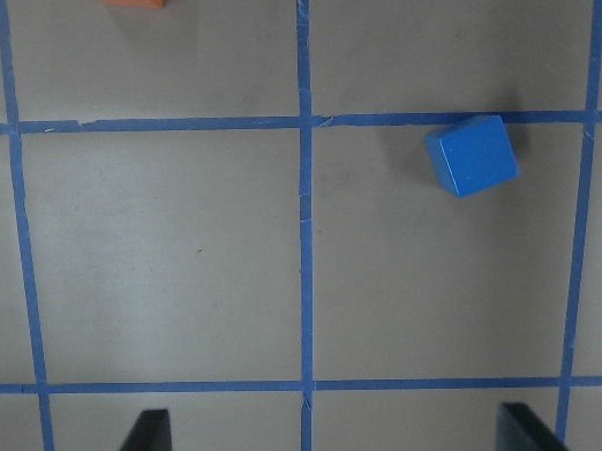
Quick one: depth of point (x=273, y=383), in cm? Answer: 48.8 cm.
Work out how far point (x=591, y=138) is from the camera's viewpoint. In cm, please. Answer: 44.9 cm.
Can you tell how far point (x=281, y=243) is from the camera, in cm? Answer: 46.3 cm.
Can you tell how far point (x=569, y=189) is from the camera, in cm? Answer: 45.8 cm.
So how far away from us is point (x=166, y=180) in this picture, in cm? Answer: 45.1 cm.
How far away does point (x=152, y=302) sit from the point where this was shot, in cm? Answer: 47.2 cm.
